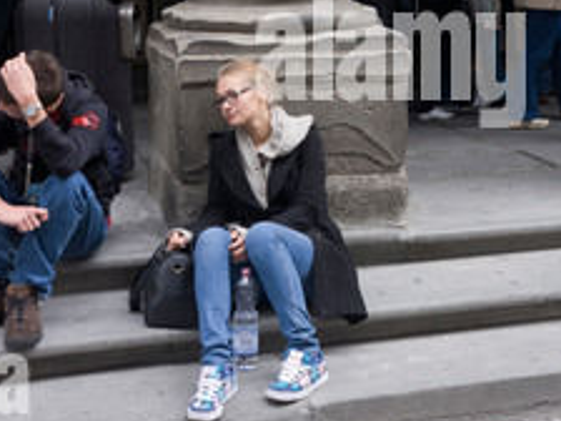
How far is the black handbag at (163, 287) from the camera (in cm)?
444.1
